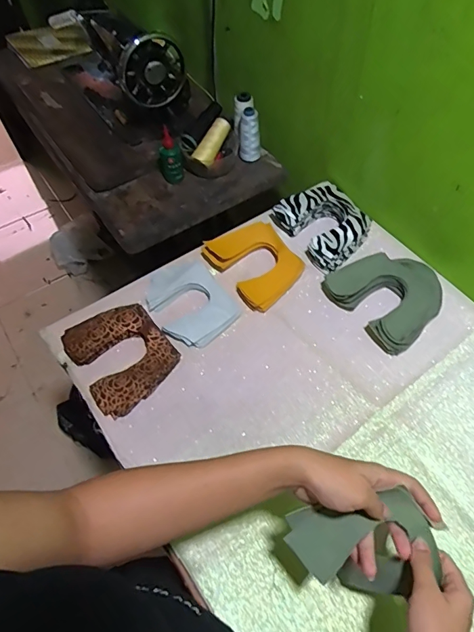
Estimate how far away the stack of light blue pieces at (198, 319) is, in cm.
72.4
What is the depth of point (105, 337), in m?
0.659
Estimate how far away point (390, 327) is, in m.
0.720
